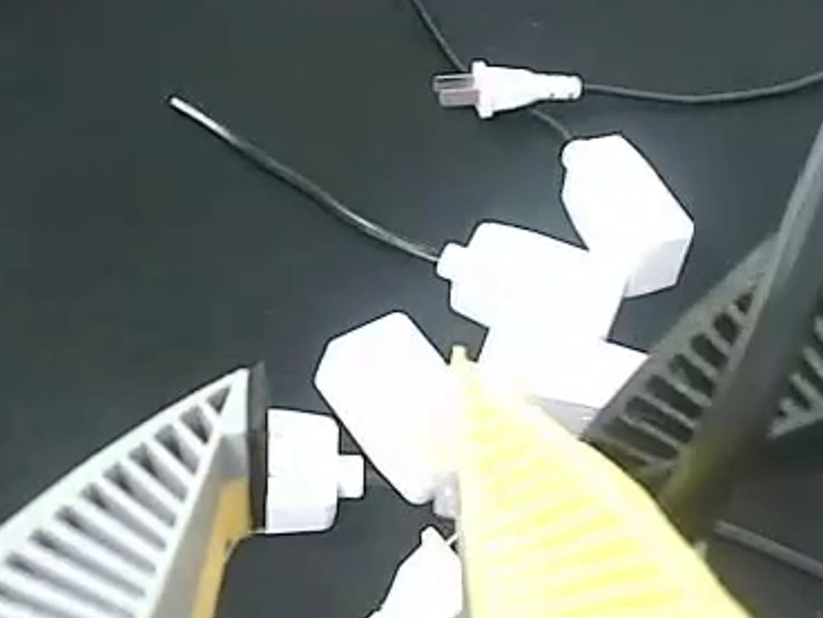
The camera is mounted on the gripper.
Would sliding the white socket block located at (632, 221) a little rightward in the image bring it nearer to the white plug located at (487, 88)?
no
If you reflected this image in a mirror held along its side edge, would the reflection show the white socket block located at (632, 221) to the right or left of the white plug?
left
